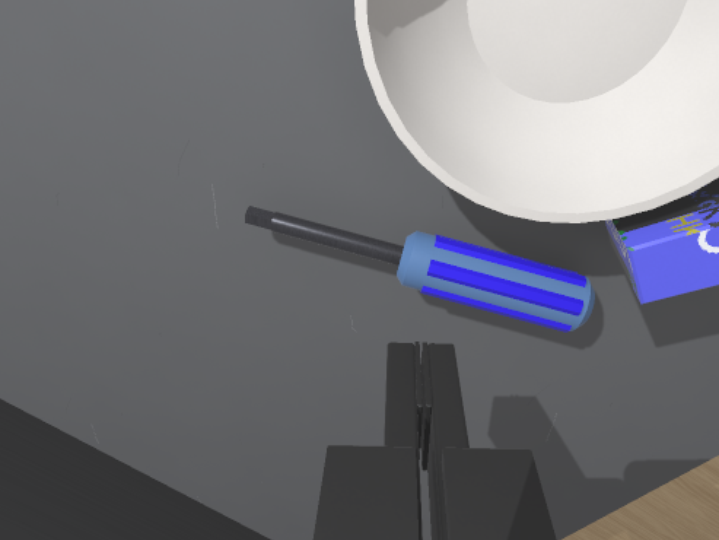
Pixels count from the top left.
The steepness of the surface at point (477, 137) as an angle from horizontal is 51 deg.
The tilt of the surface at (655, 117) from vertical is 45 deg.
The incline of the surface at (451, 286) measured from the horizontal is 8 deg.
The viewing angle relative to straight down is 33 deg.
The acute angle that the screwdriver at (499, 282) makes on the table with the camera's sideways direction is 11 deg.
